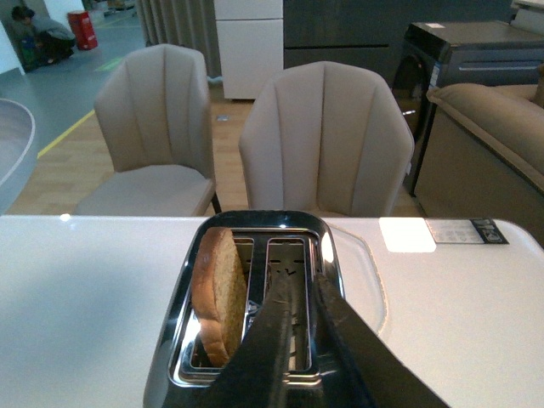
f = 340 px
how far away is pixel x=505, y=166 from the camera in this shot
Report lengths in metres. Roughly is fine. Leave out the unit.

1.17

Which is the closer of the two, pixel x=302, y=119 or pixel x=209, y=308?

pixel x=209, y=308

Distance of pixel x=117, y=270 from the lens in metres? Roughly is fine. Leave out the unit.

0.58

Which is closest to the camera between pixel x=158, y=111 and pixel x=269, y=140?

pixel x=269, y=140

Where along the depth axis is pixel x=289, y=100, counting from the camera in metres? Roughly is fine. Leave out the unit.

0.98

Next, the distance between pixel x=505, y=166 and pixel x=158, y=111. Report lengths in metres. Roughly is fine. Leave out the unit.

1.28

